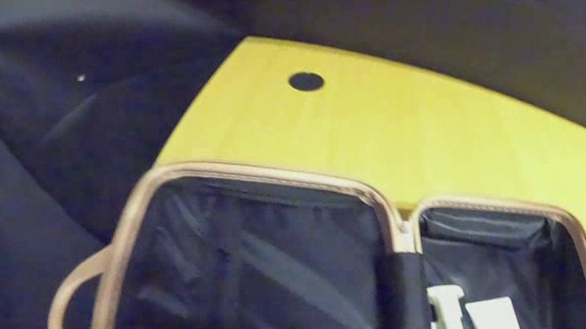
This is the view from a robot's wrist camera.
Question: Q: distance between pixel (x=293, y=318) and pixel (x=202, y=296)?
1: 14.8 cm 2: 8.1 cm
Answer: 2: 8.1 cm

Question: What's the length of the vector from pixel (x=161, y=320) to pixel (x=281, y=282)?
1: 24.6 cm 2: 11.2 cm
Answer: 2: 11.2 cm

Question: distance from pixel (x=145, y=260) to pixel (x=149, y=263)?
Answer: 0.5 cm

Question: In this picture, how far from the camera is pixel (x=293, y=318)?
1: 14.9 cm 2: 22.8 cm
Answer: 2: 22.8 cm

Question: the depth at pixel (x=145, y=260)?
1: 43.0 cm 2: 25.7 cm
Answer: 2: 25.7 cm

